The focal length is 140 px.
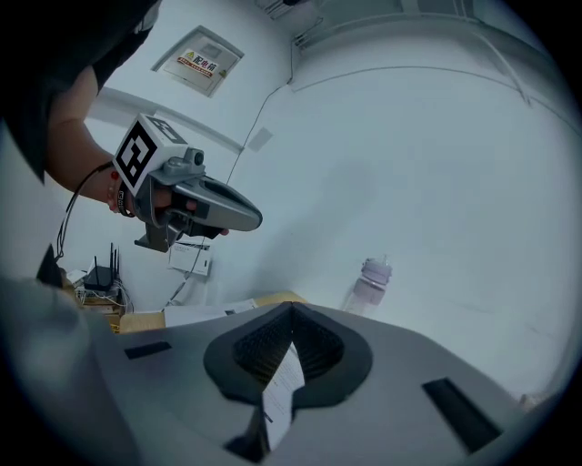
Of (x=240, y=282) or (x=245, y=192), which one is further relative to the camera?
(x=245, y=192)

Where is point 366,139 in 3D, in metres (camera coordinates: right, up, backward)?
(0.330, 0.416, -0.502)

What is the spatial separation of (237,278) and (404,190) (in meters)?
1.042

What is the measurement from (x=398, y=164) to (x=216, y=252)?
124.5 centimetres

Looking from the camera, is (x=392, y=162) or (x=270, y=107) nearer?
(x=392, y=162)

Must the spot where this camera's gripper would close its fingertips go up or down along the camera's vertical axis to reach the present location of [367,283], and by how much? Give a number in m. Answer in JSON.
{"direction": "down", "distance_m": 0.078}

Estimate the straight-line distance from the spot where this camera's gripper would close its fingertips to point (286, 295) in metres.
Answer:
0.524

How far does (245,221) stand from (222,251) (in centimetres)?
103.0

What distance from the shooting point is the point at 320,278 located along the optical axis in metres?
0.552

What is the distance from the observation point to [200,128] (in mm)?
686

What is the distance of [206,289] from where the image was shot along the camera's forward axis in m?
1.013

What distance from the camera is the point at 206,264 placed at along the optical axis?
2.975 feet

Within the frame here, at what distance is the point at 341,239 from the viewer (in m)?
0.524

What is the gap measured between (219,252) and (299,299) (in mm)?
782

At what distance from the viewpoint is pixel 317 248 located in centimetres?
58.1

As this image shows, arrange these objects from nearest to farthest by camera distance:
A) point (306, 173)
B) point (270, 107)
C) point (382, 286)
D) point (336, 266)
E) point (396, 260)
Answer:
point (382, 286) < point (396, 260) < point (336, 266) < point (306, 173) < point (270, 107)

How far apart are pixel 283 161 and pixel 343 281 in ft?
2.442

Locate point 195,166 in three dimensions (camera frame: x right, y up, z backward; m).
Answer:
(-0.130, 0.090, -0.153)

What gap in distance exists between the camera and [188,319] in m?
0.245

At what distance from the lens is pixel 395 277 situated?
38.7 cm

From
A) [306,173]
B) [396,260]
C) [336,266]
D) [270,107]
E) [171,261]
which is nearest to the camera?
[396,260]

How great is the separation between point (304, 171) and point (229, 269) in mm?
865

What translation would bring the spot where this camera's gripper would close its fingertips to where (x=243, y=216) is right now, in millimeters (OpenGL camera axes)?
(-51, 73, -51)

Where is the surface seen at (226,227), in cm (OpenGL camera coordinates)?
(-7.8, 0.7, -15.6)

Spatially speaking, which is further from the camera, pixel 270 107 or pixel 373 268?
pixel 270 107

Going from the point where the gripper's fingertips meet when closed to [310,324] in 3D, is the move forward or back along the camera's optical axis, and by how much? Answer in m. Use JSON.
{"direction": "back", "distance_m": 0.025}

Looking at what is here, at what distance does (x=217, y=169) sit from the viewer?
879 millimetres
